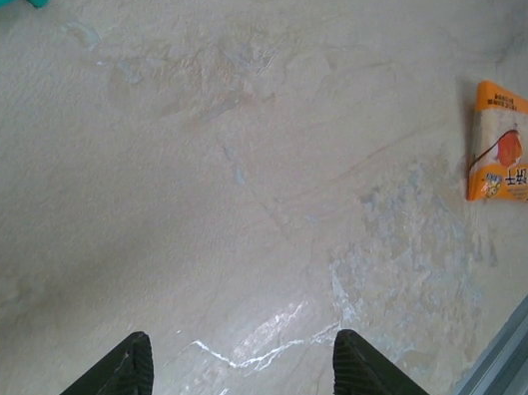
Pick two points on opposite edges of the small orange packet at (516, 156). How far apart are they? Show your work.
True size ≈ 6.9 cm
Opposite edges: (514, 200), (521, 98)
Apparent size = √((521 − 514)² + (200 − 98)²) = 102 px
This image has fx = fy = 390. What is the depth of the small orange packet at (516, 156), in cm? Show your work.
Depth = focal length × true size ÷ apparent size = 390 × 6.9 ÷ 102 = 26.4 cm
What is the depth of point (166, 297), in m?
0.162
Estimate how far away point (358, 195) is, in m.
0.214
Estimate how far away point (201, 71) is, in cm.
17.9
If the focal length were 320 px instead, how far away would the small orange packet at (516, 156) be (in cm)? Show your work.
Depth = focal length × true size ÷ apparent size = 320 × 6.9 ÷ 102 = 21.6 cm
